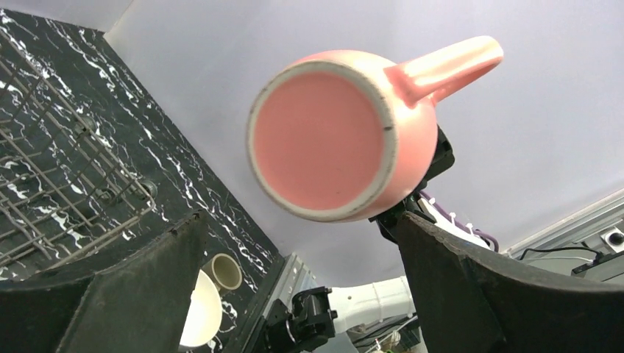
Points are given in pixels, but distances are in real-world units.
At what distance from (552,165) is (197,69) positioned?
83.6 centimetres

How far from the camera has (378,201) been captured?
110 mm

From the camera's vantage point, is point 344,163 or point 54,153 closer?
point 344,163

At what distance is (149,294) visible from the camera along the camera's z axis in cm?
9.5

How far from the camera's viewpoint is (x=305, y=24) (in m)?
0.703

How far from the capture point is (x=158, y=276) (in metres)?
0.101

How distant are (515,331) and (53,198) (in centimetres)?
53.4

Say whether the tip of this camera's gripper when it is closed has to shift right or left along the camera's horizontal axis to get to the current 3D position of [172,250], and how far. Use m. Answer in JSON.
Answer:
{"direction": "left", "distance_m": 0.045}

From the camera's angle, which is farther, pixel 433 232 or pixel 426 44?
pixel 426 44

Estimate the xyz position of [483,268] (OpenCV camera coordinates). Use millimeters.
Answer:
(46, 23, 81)

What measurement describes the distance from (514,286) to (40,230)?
501 mm

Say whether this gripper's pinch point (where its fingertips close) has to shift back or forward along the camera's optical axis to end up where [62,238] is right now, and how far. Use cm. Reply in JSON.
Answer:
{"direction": "forward", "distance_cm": 26.0}

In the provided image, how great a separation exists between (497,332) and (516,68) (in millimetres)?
735

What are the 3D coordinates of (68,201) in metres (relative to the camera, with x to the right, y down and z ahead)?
(-0.332, 0.031, 0.440)

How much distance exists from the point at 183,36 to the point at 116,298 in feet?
2.677

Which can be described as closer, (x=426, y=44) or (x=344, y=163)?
(x=344, y=163)

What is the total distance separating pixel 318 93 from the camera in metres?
0.107

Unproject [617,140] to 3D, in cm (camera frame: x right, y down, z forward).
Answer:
(63.4, -8.0, 64.0)

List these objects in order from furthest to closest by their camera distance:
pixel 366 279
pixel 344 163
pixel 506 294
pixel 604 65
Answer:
pixel 366 279
pixel 604 65
pixel 344 163
pixel 506 294

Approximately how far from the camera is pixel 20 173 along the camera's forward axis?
1.363 ft

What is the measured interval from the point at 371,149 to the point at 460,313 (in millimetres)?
55

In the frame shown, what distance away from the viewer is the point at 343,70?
0.336 ft

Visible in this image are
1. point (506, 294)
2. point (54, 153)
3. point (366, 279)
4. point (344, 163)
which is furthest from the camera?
point (366, 279)

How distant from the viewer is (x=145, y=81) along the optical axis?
805 millimetres

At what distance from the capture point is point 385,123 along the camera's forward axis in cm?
10.0

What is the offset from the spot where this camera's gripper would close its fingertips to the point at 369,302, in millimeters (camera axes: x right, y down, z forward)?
(109, 190, 385)

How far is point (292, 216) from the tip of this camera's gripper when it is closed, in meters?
0.688
